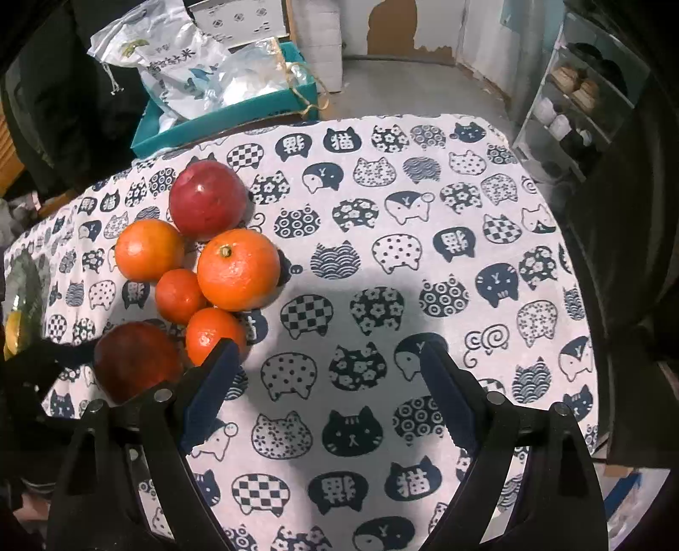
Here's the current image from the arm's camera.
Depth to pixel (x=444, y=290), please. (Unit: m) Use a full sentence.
The camera's distance to pixel (x=444, y=290) comes out to 0.193 m.
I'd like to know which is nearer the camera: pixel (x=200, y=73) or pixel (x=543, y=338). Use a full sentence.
Looking at pixel (x=200, y=73) and pixel (x=543, y=338), what sits nearer the lens is pixel (x=543, y=338).
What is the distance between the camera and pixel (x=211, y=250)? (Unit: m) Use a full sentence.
Pixel (x=211, y=250) is at a depth of 0.169 m.
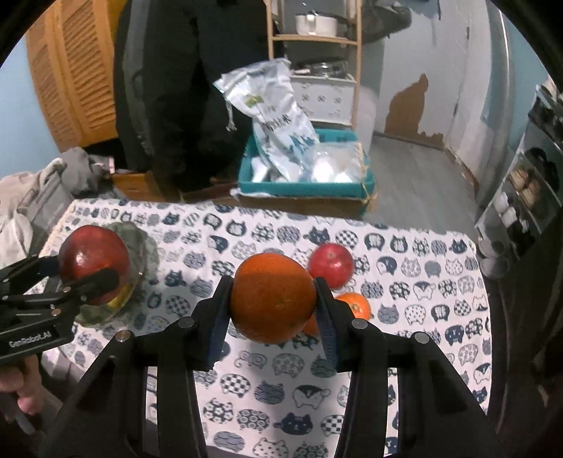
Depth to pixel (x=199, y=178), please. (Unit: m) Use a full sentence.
The camera's distance to pixel (x=199, y=178) comes out to 0.898 m.
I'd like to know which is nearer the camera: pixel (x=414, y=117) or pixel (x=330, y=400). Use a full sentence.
Looking at pixel (x=414, y=117) and pixel (x=330, y=400), what sits nearer the lens is pixel (x=330, y=400).
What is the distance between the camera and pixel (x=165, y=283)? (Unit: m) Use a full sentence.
Pixel (x=165, y=283) is at a depth of 0.327 m.
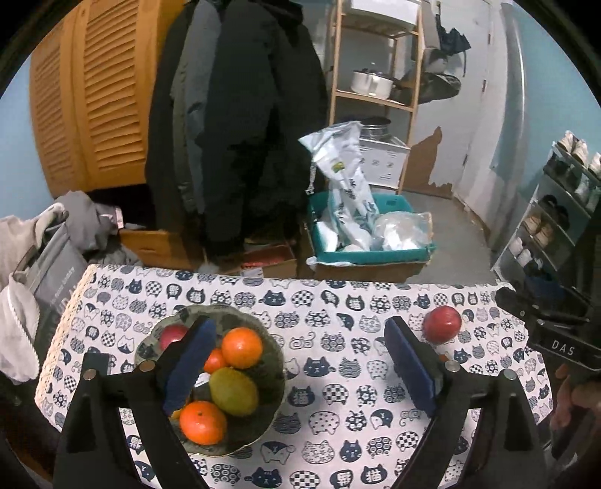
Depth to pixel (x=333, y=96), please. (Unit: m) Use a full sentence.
The camera's distance to pixel (x=333, y=96) comes out to 0.599 m.
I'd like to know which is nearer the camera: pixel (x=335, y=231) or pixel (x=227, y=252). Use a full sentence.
Looking at pixel (x=335, y=231) and pixel (x=227, y=252), what sits nearer the lens is pixel (x=335, y=231).
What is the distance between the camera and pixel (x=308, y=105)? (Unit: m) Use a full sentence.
Pixel (x=308, y=105) is at a depth of 0.517 m.
